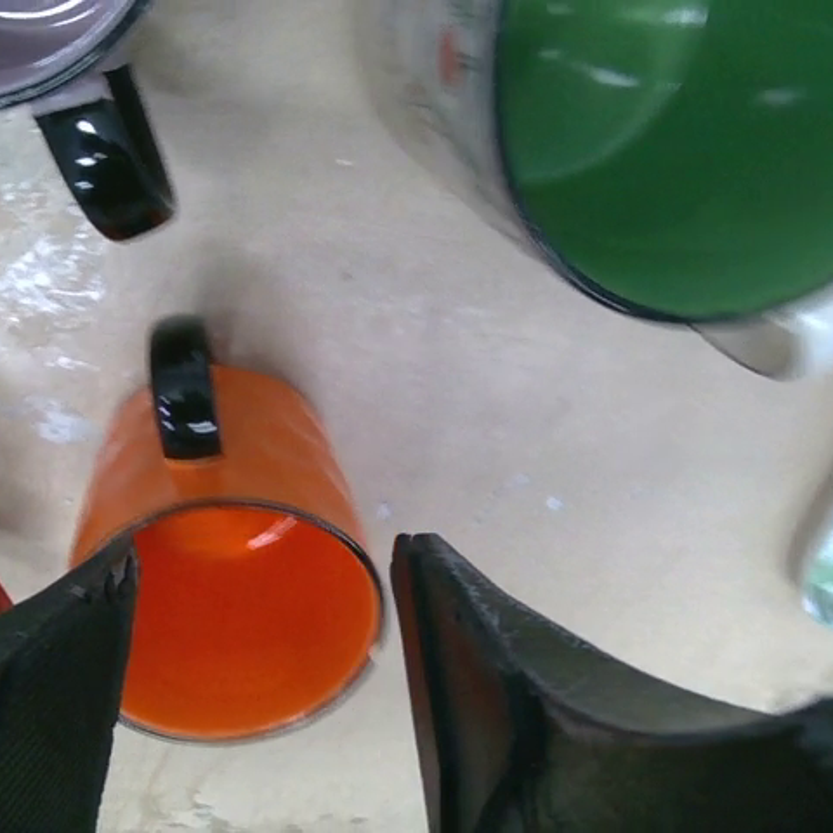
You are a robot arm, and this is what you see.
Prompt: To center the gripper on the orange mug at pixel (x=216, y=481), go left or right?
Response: left

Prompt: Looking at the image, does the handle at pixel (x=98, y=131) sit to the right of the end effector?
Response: nope

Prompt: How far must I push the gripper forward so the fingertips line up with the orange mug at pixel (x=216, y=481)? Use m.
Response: 0.030 metres

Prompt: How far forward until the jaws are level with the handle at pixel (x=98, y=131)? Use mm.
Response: 55 millimetres

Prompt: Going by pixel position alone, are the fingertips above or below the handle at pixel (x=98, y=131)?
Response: below

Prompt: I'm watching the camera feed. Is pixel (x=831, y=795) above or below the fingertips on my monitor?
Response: below

